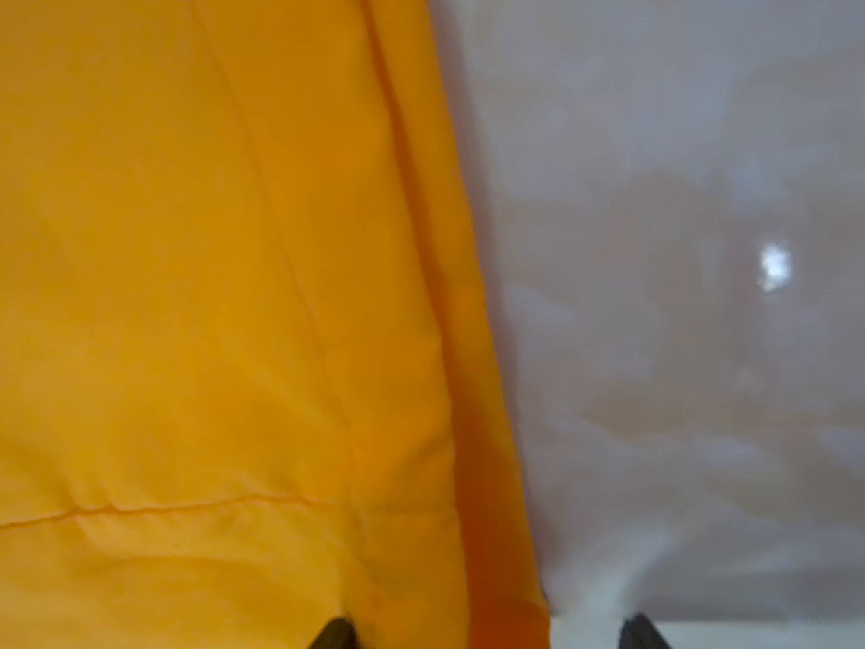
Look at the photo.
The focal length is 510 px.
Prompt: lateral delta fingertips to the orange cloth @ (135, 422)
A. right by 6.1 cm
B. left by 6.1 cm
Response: B

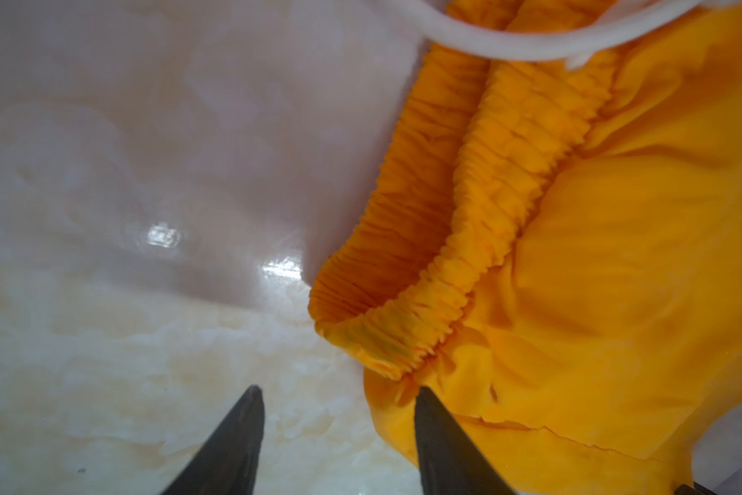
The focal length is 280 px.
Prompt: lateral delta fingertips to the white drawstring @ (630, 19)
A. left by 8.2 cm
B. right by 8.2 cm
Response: B

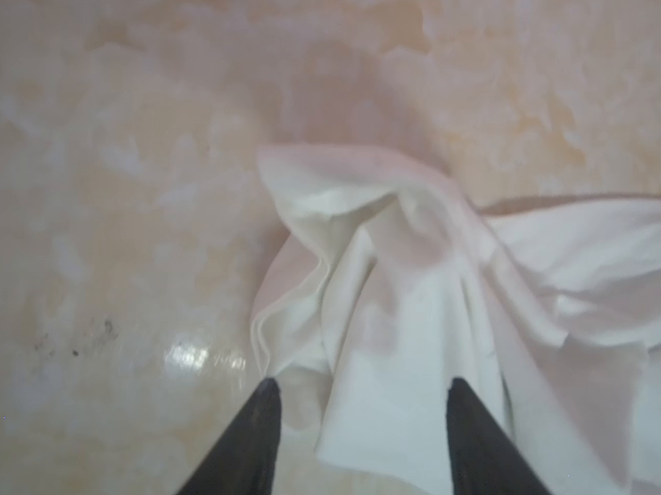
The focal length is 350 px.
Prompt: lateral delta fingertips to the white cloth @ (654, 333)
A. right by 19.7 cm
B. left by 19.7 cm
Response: A

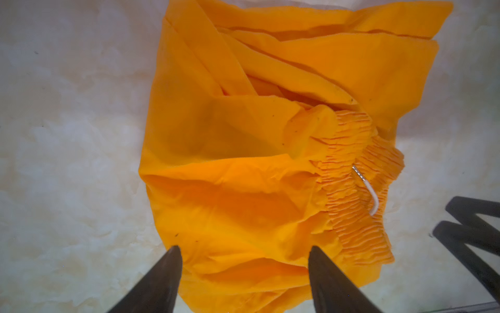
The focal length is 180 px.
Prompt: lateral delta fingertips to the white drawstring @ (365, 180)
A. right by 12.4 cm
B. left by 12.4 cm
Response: A

